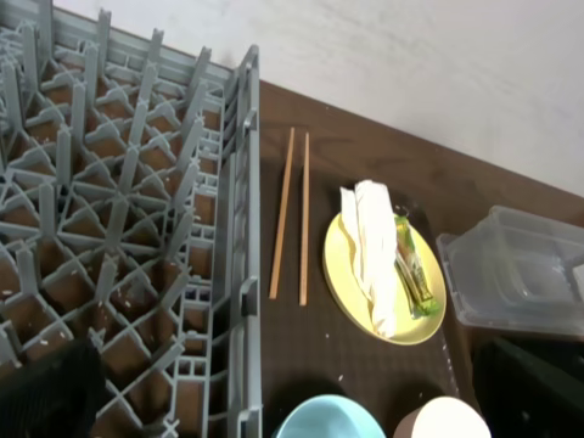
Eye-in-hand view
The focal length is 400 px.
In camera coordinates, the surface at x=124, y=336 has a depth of 33.1 cm.
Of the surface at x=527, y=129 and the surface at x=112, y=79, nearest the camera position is the surface at x=112, y=79.
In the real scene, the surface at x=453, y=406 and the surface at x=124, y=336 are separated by 33.3 cm, point to point.
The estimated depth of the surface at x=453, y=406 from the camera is 41.0 cm.
